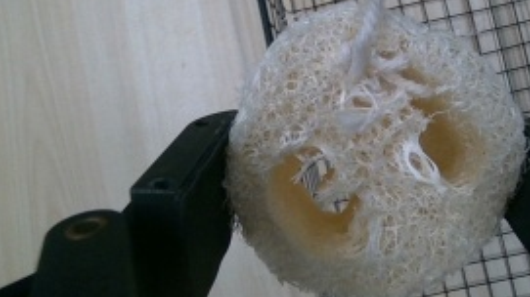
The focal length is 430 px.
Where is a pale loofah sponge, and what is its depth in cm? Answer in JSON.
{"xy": [376, 155], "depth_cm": 7.0}
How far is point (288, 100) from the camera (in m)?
0.068
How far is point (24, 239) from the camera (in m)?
0.265
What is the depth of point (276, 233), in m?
0.074
